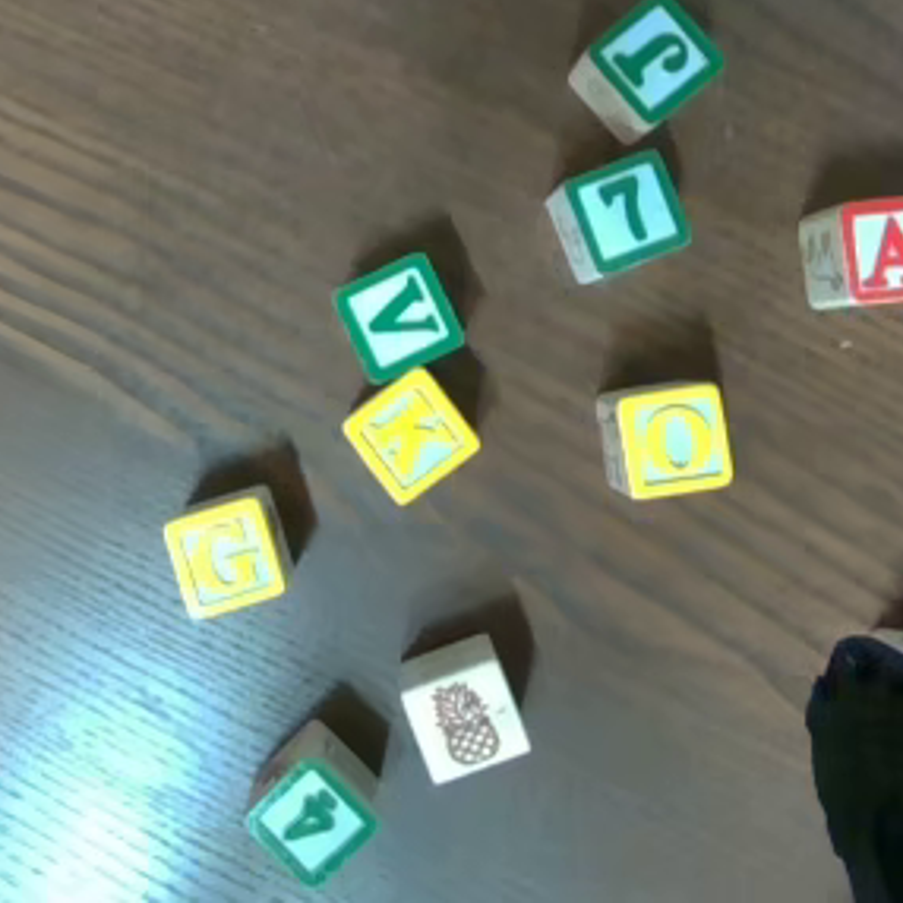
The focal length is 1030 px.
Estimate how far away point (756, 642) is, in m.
0.321
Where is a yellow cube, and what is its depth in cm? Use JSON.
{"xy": [408, 430], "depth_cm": 30.0}
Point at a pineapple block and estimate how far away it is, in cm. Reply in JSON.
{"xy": [459, 699], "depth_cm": 29.7}
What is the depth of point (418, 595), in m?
0.328
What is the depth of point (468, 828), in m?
0.326
